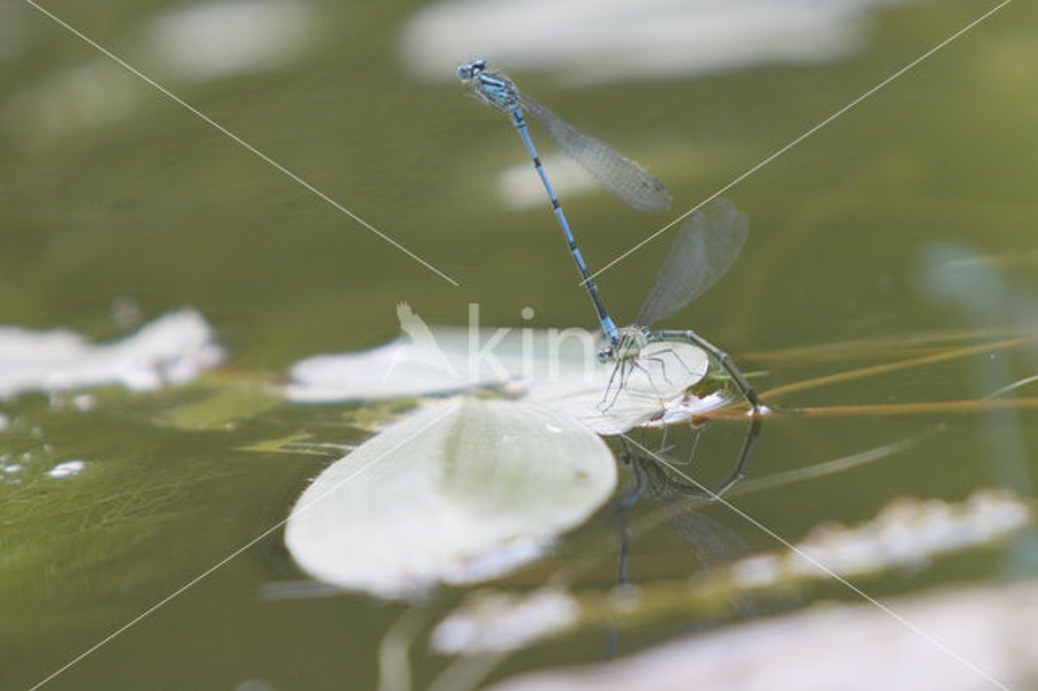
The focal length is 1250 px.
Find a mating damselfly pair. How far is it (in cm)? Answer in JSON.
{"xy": [643, 193], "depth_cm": 14.1}
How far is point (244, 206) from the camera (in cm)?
15.1
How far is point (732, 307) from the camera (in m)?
0.135
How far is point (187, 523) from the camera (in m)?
0.105
